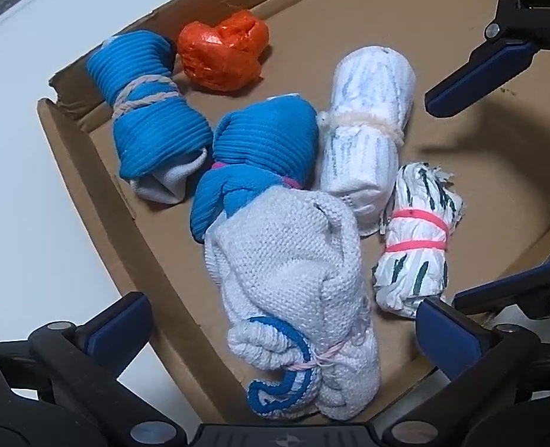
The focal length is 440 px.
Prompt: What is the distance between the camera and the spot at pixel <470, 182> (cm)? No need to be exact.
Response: Approximately 22 cm

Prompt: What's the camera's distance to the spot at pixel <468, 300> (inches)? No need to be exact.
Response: Approximately 6 in

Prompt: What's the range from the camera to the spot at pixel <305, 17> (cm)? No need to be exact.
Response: Approximately 27 cm

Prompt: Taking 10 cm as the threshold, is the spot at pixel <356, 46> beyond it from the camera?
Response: Yep

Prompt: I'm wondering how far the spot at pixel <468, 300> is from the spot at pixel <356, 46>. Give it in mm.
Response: Approximately 171 mm

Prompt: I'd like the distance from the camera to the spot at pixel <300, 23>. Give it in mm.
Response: Approximately 273 mm

